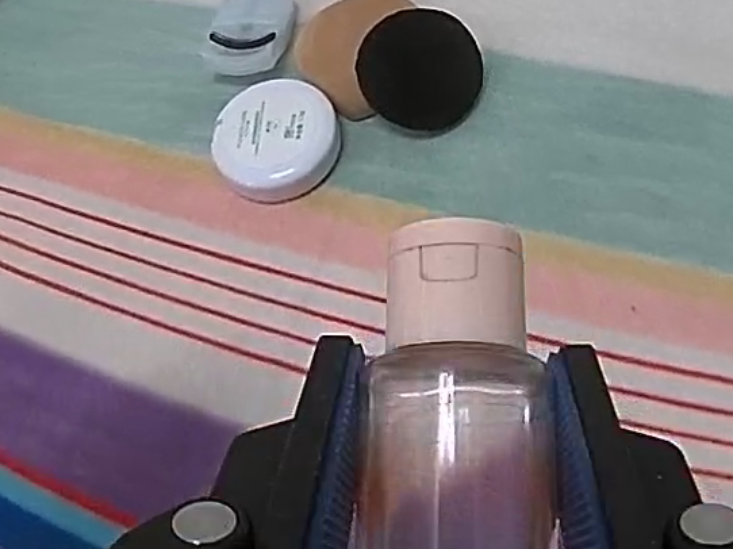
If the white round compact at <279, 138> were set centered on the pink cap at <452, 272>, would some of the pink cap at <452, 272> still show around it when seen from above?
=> no
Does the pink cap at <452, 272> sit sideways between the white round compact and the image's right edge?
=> yes
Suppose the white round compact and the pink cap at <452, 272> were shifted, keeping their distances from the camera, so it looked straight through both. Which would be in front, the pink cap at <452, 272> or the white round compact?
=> the pink cap
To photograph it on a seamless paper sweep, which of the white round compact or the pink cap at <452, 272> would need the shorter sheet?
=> the pink cap
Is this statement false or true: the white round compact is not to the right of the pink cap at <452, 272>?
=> true
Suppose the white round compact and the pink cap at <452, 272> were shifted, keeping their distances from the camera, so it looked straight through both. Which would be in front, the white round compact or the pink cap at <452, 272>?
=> the pink cap
